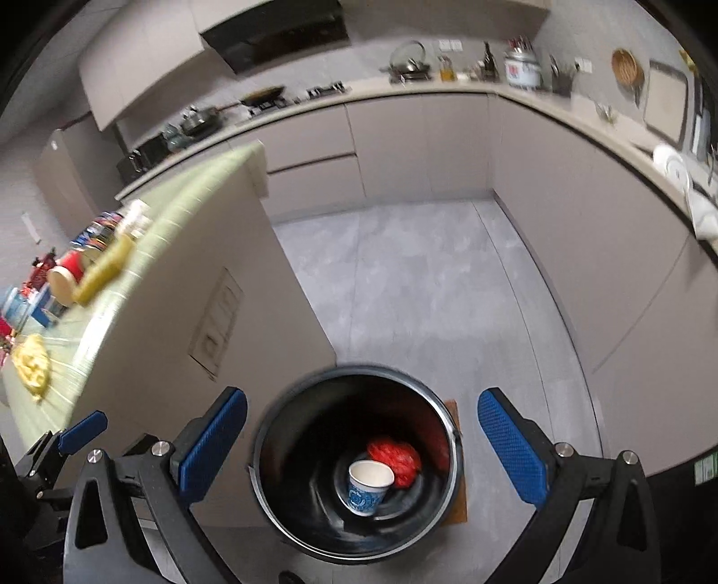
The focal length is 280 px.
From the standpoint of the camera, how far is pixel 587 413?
0.73m

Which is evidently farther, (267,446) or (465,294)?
(465,294)

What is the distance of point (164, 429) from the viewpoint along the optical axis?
0.858 ft

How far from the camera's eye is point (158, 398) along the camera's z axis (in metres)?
0.27

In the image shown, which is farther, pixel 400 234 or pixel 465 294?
pixel 400 234

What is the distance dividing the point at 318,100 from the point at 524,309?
152.9cm

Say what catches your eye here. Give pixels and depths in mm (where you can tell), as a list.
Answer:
- paper cup (369, 486)
- bin (269, 449): 302 mm

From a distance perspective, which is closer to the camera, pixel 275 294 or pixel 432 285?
pixel 275 294

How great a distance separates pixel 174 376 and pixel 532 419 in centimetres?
104.1

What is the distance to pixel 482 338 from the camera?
104.1 cm

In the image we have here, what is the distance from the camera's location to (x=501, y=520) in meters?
0.60

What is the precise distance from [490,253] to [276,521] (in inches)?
57.00

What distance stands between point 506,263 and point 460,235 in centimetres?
32.5

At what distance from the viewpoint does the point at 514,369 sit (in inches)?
36.58

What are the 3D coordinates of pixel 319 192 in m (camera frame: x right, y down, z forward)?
(-0.281, -0.765, 1.685)

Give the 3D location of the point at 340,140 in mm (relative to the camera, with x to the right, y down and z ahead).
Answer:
(-123, -983, 1387)

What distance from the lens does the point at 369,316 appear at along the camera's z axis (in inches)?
48.13

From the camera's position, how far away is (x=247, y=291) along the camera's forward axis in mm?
537
